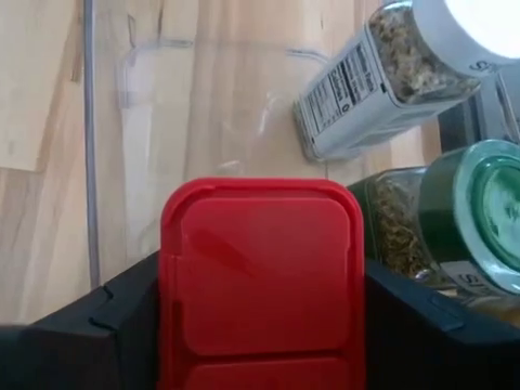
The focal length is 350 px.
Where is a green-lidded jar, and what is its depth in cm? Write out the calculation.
Pixel: (468, 225)
Edge pixels: (448, 153), (482, 294)
Size in the image = √((482 − 448)² + (294 − 153)²) = 145 px
Physical size ≈ 4.3 cm
Depth = focal length × physical size ÷ size in the image = 350 × 4.3 ÷ 145 = 10.4 cm
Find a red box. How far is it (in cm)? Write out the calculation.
Pixel: (261, 254)
Edge pixels: (159, 284), (363, 284)
Size in the image = 363 − 159 = 204 px
Physical size ≈ 4.4 cm
Depth = focal length × physical size ÷ size in the image = 350 × 4.4 ÷ 204 = 7.5 cm
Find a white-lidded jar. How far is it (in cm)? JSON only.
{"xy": [430, 44], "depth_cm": 12.4}
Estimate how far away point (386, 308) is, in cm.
7.4
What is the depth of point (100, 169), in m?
0.178
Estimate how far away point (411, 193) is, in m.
0.117
